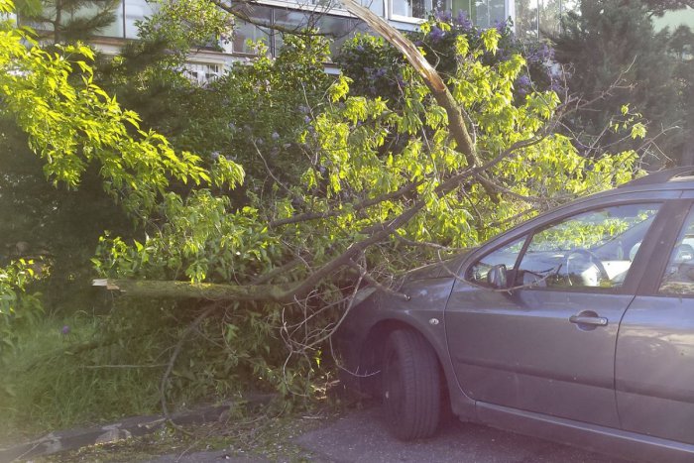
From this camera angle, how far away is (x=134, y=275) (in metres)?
5.32

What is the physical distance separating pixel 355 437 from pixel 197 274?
1496mm

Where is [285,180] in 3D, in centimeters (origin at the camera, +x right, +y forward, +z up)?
(-69, 810, 57)

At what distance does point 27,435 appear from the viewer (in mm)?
4641

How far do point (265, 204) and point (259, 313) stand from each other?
1366 millimetres

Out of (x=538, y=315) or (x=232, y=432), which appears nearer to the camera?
(x=538, y=315)

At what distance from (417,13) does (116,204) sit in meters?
12.1

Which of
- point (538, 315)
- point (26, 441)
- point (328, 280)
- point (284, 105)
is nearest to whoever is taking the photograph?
point (538, 315)

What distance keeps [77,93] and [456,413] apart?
3.25m

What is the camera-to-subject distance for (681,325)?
318 centimetres

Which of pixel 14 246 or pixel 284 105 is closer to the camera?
pixel 14 246

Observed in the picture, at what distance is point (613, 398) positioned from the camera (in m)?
3.42

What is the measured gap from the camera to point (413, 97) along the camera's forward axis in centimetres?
551

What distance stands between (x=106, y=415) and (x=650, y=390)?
352 centimetres

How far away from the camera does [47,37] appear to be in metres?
7.16

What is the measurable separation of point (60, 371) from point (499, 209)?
11.4 ft

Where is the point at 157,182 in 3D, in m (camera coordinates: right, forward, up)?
(-1.31, 4.98, 0.33)

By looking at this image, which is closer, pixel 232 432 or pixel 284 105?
pixel 232 432

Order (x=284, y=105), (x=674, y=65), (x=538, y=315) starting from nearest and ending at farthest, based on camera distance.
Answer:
(x=538, y=315)
(x=284, y=105)
(x=674, y=65)

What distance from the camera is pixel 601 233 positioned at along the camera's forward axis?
3.88 metres

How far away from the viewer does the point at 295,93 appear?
9.37 meters

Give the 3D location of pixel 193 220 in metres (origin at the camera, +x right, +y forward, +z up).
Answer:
(-1.02, 4.84, 0.07)

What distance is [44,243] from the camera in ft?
23.4
